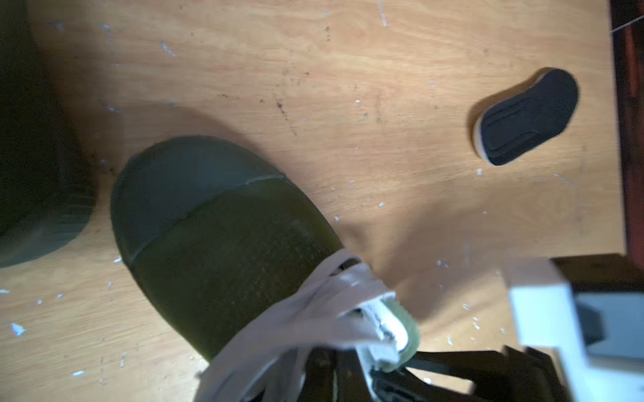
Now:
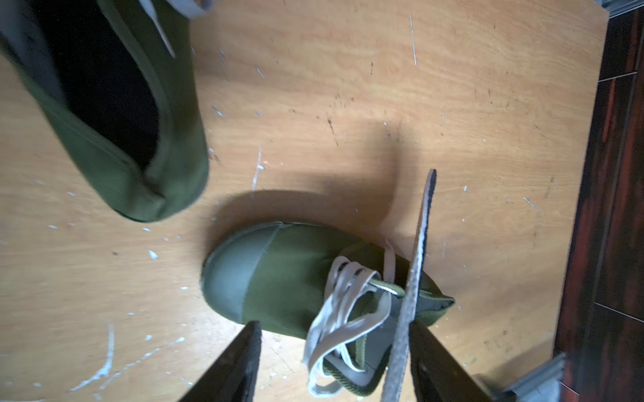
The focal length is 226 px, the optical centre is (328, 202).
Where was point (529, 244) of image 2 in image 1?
[574, 232]
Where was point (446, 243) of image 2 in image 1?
[469, 245]
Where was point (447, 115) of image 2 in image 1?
[438, 83]
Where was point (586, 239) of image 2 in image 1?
[643, 215]
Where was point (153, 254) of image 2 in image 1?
[21, 328]
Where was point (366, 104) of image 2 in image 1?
[327, 79]
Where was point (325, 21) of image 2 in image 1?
out of view
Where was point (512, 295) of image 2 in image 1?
hidden
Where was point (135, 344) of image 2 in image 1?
out of view
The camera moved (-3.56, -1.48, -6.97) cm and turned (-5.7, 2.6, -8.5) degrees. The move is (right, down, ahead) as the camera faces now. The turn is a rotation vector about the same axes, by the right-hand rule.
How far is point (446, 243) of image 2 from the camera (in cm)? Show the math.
Match in image 1: (469, 245)
Lens distortion: small
With the camera's turn undone = (469, 245) rotated by (5.7, -2.6, 8.5) degrees = (447, 240)
Shift in y = 240 - 243 = -3 px, too small to triangulate
Depth by eye ≈ 34.1 cm
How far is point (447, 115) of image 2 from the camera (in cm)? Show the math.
Match in image 1: (438, 83)
Lens distortion: small, but non-square pixels can throw off triangulation
Depth by eye ≈ 30.6 cm
